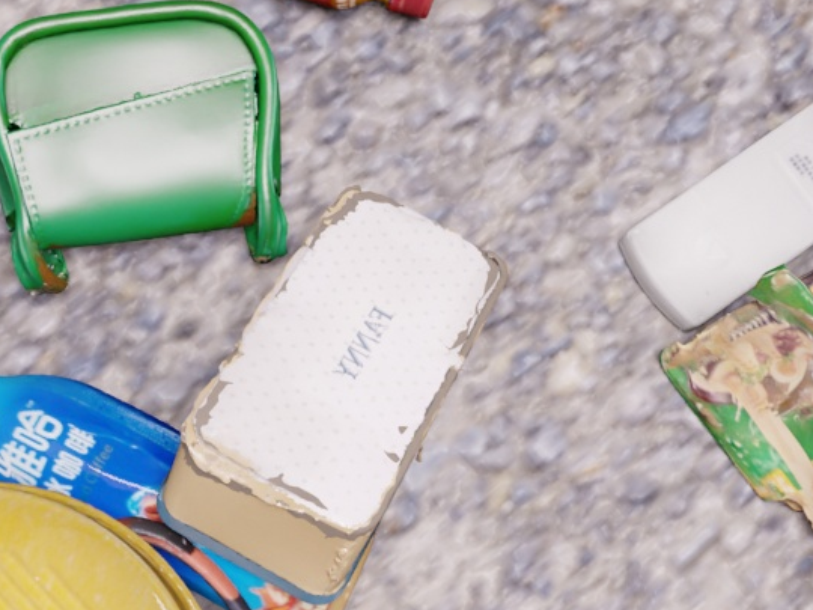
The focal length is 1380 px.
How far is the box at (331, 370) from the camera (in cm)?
56.5
